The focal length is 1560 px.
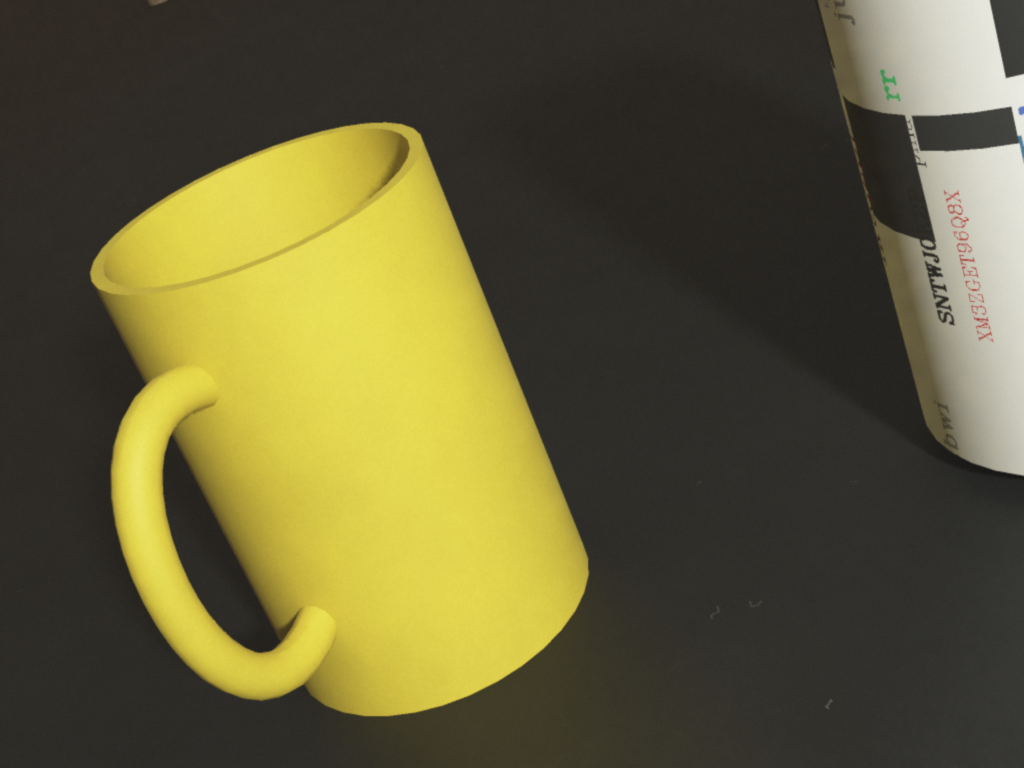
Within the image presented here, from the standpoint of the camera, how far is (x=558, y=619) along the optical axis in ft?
1.19

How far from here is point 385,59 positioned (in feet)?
2.89

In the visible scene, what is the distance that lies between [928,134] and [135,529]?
17.4 cm

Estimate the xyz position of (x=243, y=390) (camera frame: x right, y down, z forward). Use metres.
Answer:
(-0.055, 0.001, 0.318)

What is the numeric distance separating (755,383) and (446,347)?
12.9 cm

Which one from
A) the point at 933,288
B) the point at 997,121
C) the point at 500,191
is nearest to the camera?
the point at 997,121

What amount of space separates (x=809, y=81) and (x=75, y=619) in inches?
13.84

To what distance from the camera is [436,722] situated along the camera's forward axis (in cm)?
35.0

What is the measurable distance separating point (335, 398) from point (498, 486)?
47 millimetres

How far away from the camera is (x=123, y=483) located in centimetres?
30.1

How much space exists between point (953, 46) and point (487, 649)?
0.16 meters

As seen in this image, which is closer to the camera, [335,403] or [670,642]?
[335,403]

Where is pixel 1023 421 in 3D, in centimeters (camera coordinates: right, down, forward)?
(11.0, 0.8, 33.6)

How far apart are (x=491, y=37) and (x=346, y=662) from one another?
55.0cm

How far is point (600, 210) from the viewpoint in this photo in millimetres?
578

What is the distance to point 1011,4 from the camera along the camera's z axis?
287 mm

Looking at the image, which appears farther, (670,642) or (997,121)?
(670,642)

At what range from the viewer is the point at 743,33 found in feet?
2.29

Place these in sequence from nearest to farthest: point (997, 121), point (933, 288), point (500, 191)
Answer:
point (997, 121)
point (933, 288)
point (500, 191)

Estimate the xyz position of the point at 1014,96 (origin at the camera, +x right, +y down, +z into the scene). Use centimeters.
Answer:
(9.6, -5.5, 29.6)

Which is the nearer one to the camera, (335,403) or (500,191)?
(335,403)

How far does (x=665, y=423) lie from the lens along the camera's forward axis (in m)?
0.43

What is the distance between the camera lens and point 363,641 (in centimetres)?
34.8
